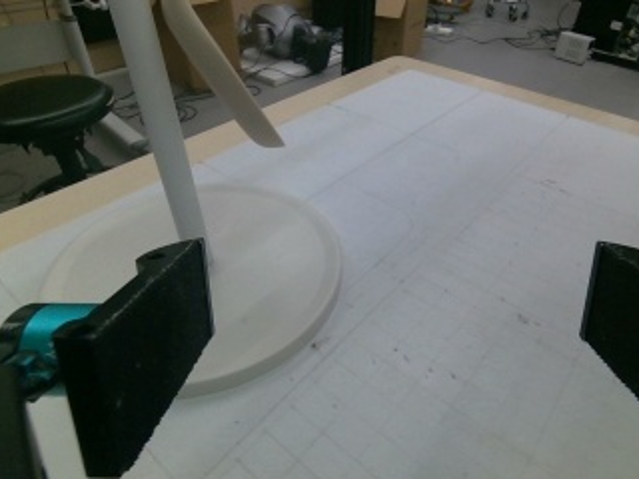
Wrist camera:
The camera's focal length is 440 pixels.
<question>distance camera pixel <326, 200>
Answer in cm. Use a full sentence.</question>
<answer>From the viewpoint of this photo, pixel <326, 200> is 40.8 centimetres away.</answer>
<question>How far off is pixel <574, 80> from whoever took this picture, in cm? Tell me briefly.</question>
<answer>The depth at pixel <574, 80> is 253.9 centimetres.</answer>
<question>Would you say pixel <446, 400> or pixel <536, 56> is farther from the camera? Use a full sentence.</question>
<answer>Between pixel <446, 400> and pixel <536, 56>, the object deeper in the scene is pixel <536, 56>.</answer>
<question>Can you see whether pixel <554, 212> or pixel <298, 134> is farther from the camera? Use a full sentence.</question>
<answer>Between pixel <554, 212> and pixel <298, 134>, the greater distance from the camera belongs to pixel <298, 134>.</answer>
